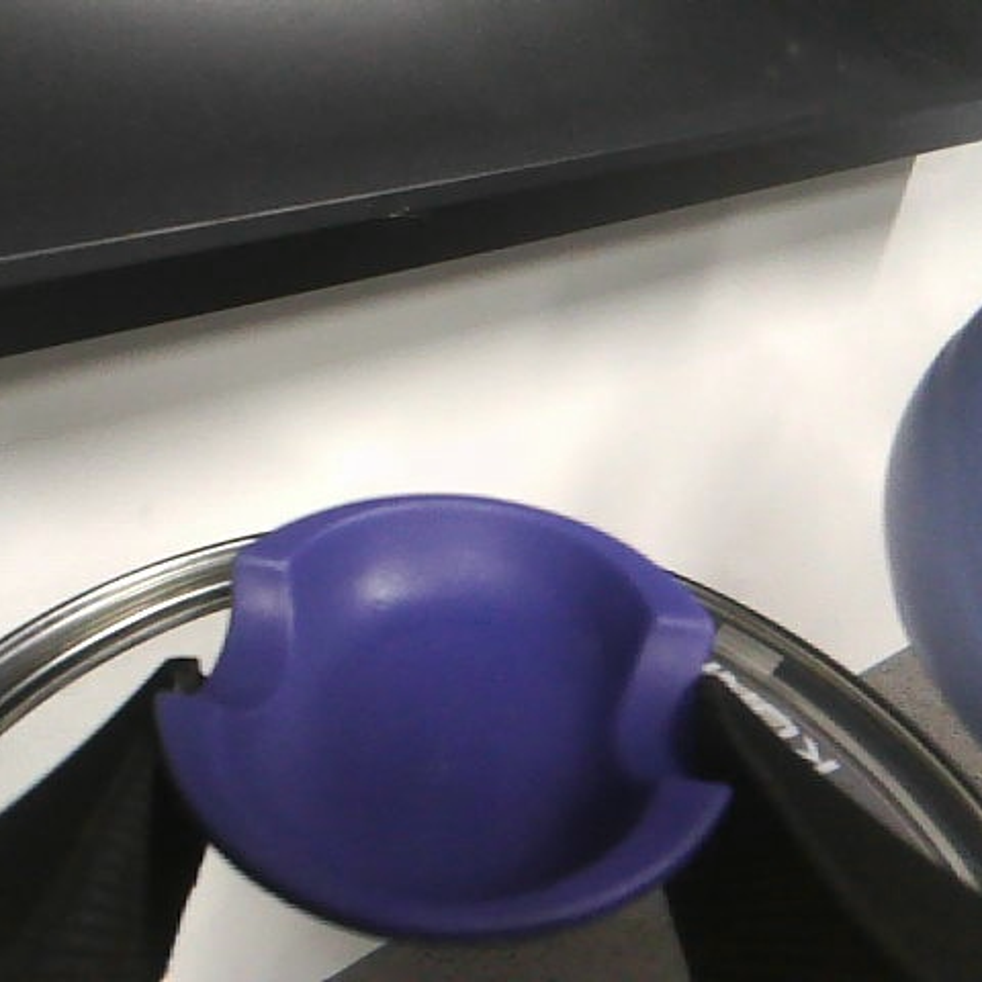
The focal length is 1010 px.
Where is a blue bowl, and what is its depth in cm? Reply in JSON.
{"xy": [430, 741], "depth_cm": 11.0}
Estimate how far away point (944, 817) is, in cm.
15.9
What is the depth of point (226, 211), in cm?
23.7
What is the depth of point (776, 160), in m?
0.33
